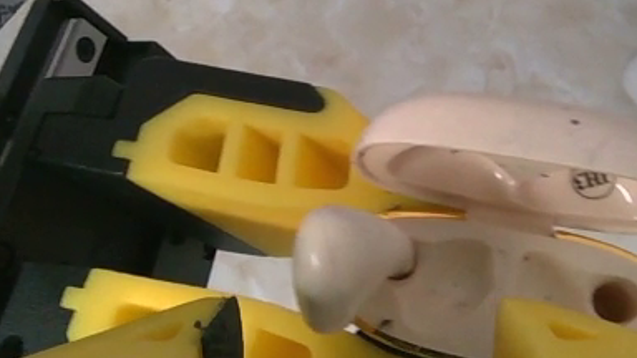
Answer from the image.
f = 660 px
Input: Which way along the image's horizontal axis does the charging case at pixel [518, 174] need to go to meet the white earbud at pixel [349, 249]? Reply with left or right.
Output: Left.
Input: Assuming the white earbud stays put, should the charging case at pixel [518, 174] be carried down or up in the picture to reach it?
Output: Down.
